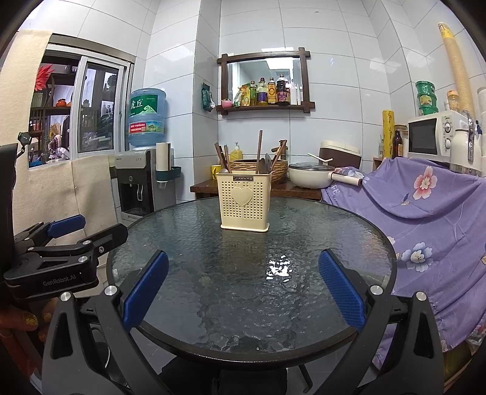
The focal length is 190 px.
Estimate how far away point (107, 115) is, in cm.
100.1
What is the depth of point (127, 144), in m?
1.16
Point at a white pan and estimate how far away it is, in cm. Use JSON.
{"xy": [313, 176], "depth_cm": 95.2}
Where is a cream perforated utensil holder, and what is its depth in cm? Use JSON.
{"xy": [243, 192], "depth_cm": 48.0}
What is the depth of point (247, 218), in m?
0.50
